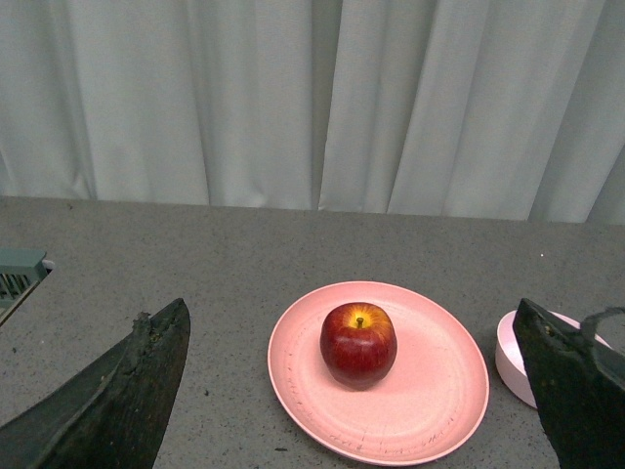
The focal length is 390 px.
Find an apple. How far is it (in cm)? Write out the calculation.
Pixel: (358, 341)
Opposite edges: (345, 304), (372, 384)
Size in the image = sqrt((372 - 345)**2 + (384 - 304)**2) = 84 px
Real size ~ 8.1 cm
Depth = focal length * real size / size in the image = 390 * 8.1 / 84 = 37.6 cm
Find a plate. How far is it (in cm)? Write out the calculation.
Pixel: (408, 420)
Opposite edges: (277, 322), (479, 423)
Size in the image = sqrt((479 - 277)**2 + (423 - 322)**2) = 226 px
Real size ~ 22.3 cm
Depth = focal length * real size / size in the image = 390 * 22.3 / 226 = 38.5 cm
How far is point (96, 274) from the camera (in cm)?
54.3
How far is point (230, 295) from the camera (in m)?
0.520
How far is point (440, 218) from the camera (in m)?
0.726
